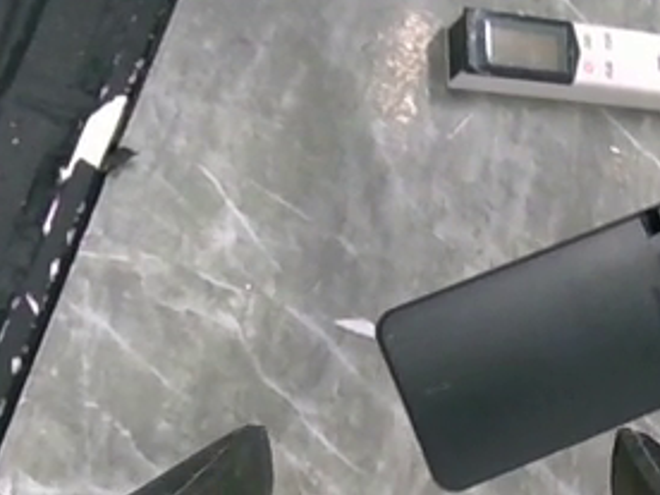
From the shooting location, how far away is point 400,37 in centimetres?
42.0

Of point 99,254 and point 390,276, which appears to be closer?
point 99,254

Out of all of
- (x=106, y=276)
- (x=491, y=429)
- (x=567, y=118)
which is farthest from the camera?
(x=567, y=118)

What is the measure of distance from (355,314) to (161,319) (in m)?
0.078

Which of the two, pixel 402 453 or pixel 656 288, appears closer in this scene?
pixel 656 288

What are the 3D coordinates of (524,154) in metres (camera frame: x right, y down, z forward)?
(0.089, -0.043, 0.428)

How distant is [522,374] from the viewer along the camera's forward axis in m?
0.173

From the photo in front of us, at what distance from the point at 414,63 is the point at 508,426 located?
0.890 feet

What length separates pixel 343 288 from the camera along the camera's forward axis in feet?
1.303

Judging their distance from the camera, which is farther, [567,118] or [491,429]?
[567,118]

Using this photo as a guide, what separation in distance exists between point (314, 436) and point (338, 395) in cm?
1.9

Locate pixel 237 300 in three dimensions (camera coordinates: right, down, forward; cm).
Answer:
(-3.6, 2.2, 38.6)

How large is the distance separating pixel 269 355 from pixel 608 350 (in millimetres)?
227

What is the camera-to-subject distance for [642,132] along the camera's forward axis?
44.6 centimetres

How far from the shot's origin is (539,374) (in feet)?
0.568

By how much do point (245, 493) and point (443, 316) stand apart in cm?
5.9

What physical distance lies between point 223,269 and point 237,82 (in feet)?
0.251

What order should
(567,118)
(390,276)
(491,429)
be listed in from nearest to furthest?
1. (491,429)
2. (390,276)
3. (567,118)

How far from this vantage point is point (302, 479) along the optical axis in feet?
1.250

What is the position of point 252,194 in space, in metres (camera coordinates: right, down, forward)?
(-0.030, -0.021, 0.394)

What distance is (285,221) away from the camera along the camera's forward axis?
15.57 inches

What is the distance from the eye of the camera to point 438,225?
41.2cm

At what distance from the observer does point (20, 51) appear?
14.87 inches
